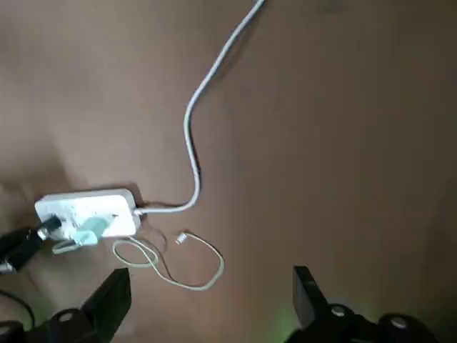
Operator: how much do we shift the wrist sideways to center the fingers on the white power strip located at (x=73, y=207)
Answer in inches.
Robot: 11.0 inches to the left
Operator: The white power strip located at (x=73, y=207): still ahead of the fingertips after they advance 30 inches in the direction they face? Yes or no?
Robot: no
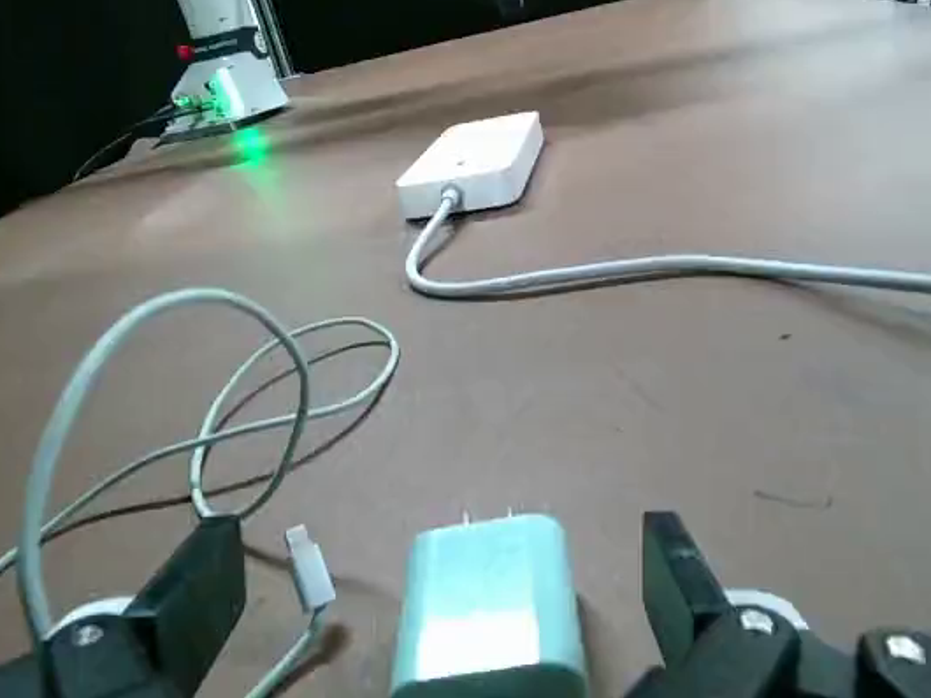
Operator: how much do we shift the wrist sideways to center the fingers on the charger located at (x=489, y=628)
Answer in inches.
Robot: 0.4 inches to the right
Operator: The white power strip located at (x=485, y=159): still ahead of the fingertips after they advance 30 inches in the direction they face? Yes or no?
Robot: no
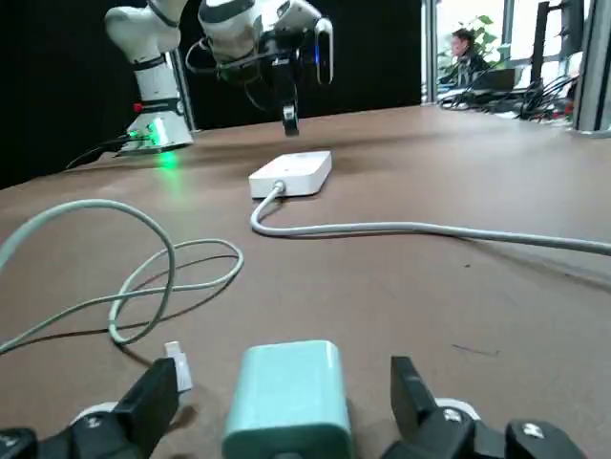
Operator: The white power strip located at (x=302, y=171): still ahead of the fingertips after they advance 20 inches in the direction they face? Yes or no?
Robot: no
